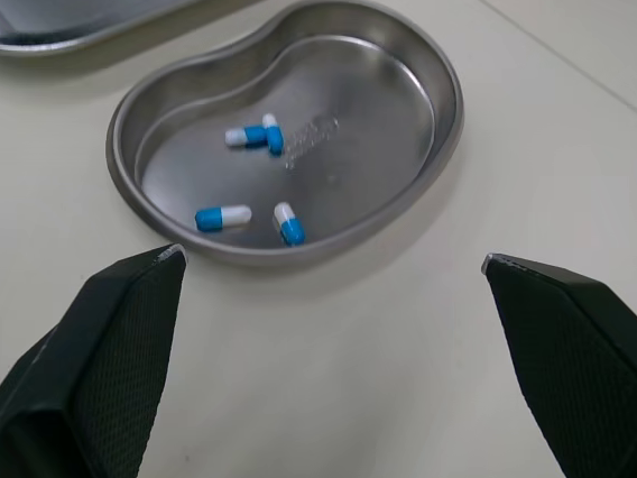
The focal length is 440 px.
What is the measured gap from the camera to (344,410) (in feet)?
0.513

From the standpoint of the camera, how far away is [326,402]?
15.7cm

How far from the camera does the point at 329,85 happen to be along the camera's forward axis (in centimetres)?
23.2

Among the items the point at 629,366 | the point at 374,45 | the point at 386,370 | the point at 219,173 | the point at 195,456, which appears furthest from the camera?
the point at 374,45

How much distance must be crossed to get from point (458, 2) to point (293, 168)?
180 mm

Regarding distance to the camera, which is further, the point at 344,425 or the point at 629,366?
the point at 344,425

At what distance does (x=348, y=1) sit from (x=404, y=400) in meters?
0.197

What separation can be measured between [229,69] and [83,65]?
69 mm

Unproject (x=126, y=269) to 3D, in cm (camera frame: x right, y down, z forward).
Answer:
(-3.4, 0.6, 7.7)

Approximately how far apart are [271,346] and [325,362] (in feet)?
0.069

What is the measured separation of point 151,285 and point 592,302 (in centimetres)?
7.5

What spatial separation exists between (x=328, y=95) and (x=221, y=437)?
0.553ft

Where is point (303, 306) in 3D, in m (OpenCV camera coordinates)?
(-0.006, 0.027, 0.174)

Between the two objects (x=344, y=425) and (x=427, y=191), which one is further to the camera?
(x=427, y=191)

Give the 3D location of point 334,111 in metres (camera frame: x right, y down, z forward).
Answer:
(0.008, -0.066, 0.227)

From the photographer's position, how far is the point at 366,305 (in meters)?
0.178

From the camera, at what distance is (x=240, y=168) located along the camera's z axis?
7.92 inches

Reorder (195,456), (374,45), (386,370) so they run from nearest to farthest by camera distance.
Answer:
1. (195,456)
2. (386,370)
3. (374,45)

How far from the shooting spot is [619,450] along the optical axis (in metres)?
0.063

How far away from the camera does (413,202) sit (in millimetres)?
190

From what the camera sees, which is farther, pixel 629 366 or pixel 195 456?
pixel 195 456

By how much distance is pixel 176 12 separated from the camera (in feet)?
0.758

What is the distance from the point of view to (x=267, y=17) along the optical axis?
244mm
